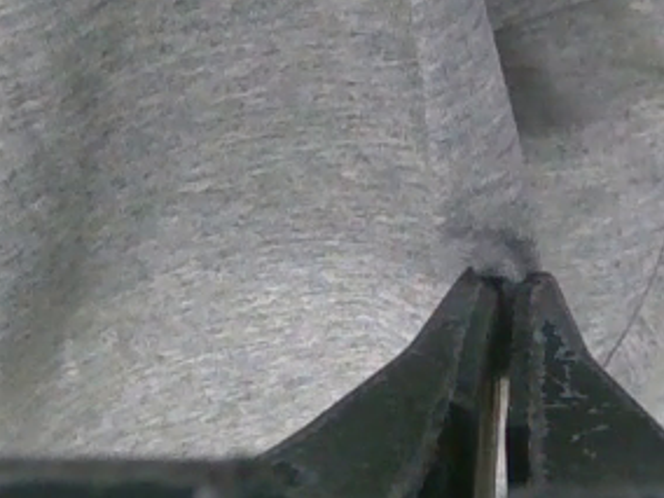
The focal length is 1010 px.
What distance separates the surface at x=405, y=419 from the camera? 9.1 cm.
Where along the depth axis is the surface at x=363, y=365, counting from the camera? 19.8 cm.
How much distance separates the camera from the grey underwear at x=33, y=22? 17.1 cm.
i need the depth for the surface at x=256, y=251 19.0 cm.
